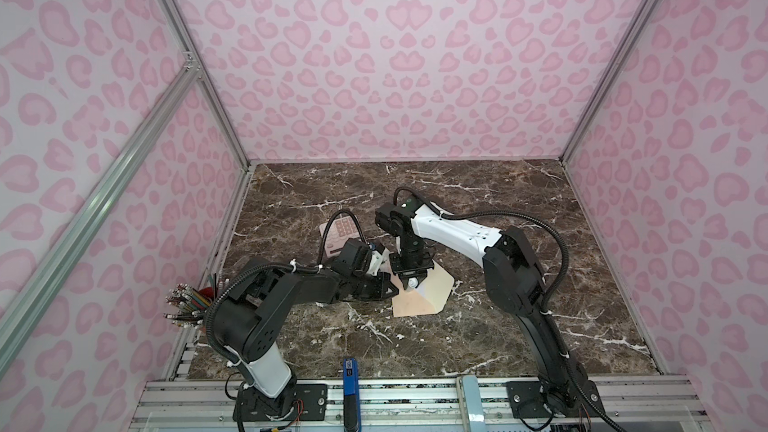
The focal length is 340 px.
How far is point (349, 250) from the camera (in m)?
0.768
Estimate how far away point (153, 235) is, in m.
0.821
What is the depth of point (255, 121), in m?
1.138
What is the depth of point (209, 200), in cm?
106.2
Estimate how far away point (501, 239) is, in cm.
59.1
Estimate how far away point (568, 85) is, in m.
1.043
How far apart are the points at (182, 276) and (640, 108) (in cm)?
133.7
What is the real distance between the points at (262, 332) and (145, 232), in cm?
51.9
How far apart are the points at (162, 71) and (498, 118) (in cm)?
98.7
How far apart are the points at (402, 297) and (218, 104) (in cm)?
80.9
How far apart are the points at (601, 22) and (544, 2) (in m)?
0.173
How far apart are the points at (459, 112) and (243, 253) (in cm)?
81.1
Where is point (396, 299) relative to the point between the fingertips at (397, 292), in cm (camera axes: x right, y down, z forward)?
-0.3, 1.7, -0.6
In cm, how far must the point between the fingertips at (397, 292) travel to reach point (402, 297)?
2.1
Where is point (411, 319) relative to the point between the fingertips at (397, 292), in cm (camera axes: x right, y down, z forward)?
3.7, 5.9, -4.0
